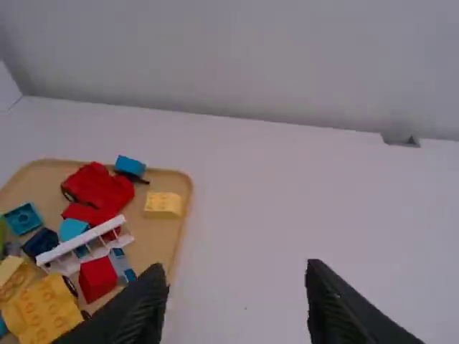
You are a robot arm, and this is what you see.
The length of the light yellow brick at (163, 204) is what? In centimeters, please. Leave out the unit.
4.9
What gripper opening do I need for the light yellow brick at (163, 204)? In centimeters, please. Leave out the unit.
3.4
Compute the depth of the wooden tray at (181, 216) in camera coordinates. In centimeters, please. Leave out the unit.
38.5
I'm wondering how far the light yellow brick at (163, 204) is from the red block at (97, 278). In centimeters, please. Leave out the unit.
11.8
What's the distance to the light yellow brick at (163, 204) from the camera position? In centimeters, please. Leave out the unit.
37.6
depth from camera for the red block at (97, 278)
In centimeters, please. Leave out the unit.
29.8
